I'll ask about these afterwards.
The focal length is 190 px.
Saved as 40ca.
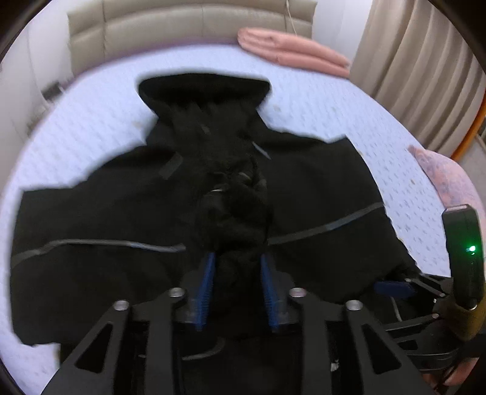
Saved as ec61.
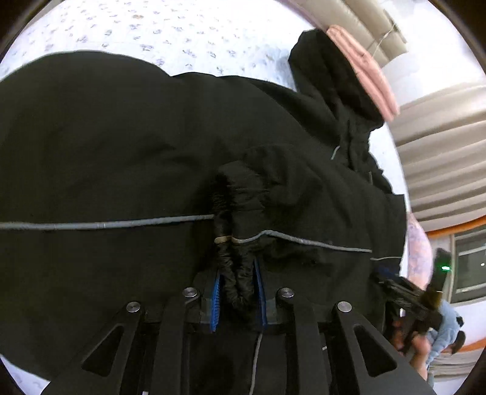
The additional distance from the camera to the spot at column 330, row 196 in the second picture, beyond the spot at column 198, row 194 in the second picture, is 3.5 cm.
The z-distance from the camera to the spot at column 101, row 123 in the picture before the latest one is 33.0 cm.
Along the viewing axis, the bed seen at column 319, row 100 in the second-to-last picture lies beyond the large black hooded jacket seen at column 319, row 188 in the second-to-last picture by 26.2 cm.
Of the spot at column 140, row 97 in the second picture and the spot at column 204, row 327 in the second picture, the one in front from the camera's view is the spot at column 204, row 327 in the second picture.
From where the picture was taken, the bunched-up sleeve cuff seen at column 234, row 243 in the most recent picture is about 10.2 cm away.
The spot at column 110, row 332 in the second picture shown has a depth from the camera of 4.4 cm.
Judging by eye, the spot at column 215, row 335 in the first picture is 14.1 cm from the camera.
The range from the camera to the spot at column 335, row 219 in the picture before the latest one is 22.3 cm.
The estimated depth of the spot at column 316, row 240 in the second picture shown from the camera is 13.5 cm.
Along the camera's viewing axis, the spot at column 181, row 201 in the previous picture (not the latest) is 21.8 cm out.
